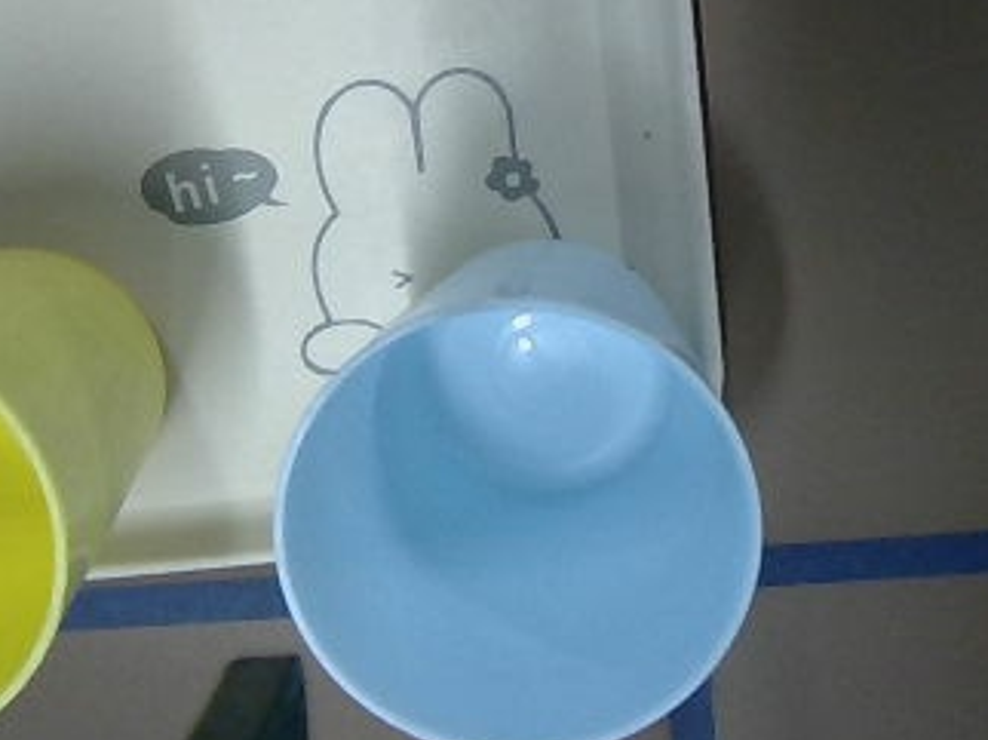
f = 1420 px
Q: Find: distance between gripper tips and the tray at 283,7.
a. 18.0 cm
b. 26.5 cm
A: a
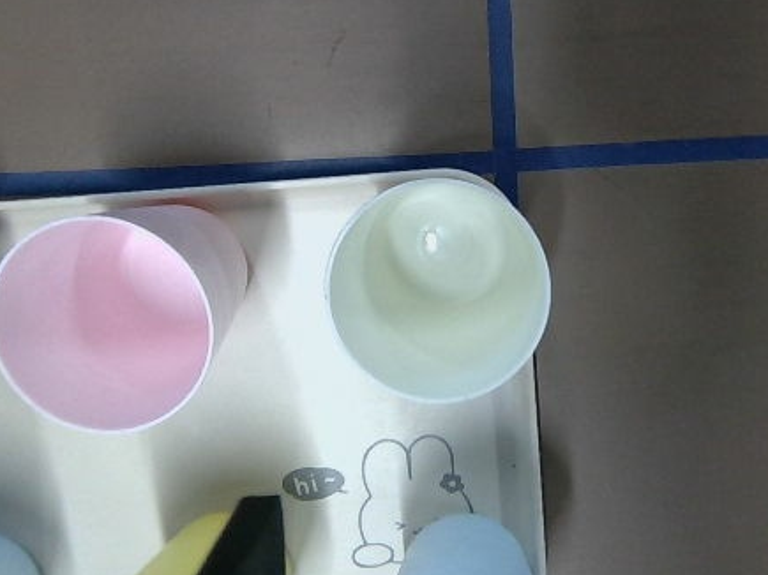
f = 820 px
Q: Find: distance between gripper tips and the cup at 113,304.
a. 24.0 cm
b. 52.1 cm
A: a
